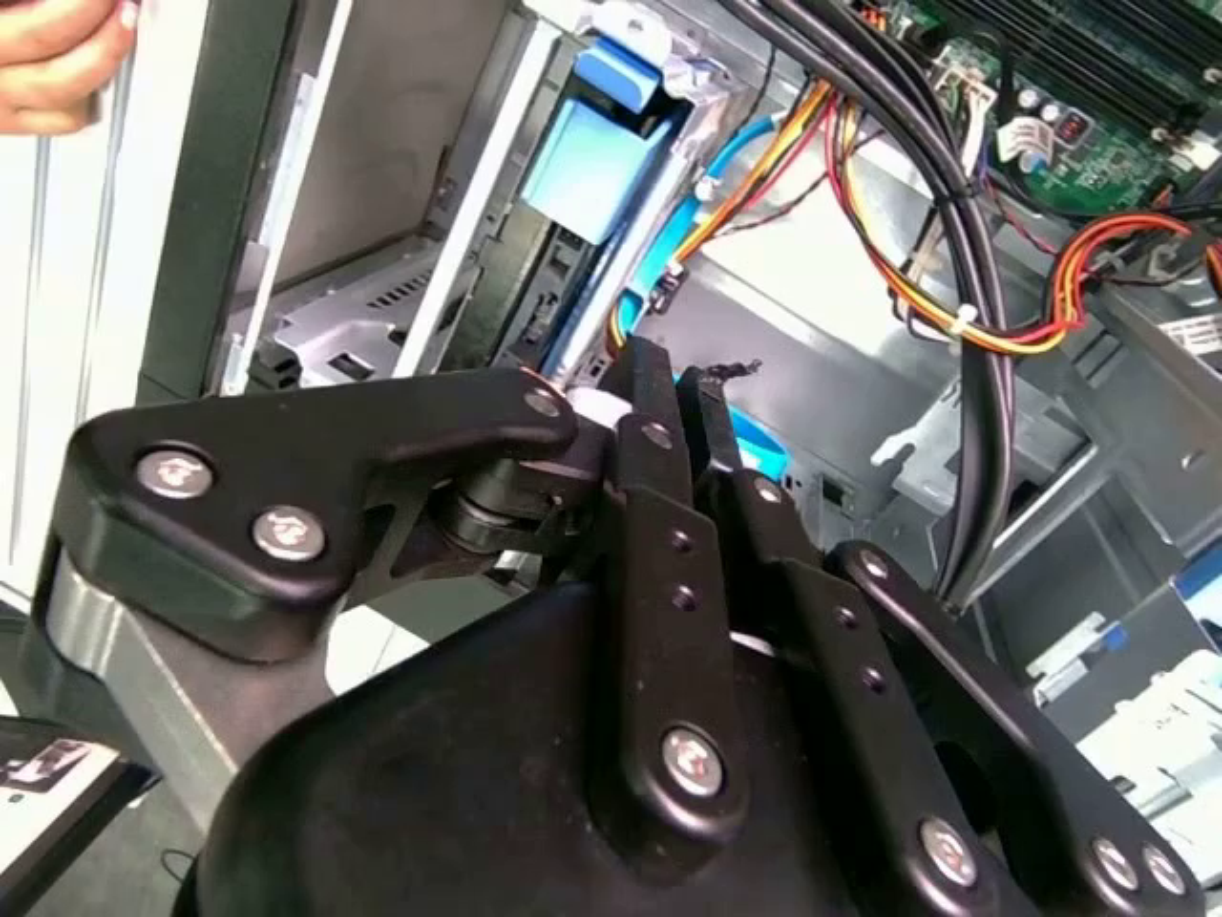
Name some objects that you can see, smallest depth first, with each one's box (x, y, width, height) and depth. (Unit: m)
- light blue plastic latch: [573, 38, 88, 77], 0.157 m
- light blue plastic latch: [521, 99, 153, 146], 0.172 m
- black cable bundle: [720, 0, 294, 604], 0.213 m
- red and yellow wire: [825, 107, 397, 248], 0.250 m
- open metal computer case: [139, 0, 1083, 883], 0.255 m
- blue cable: [619, 113, 166, 221], 0.256 m
- green circuit board: [890, 0, 332, 212], 0.264 m

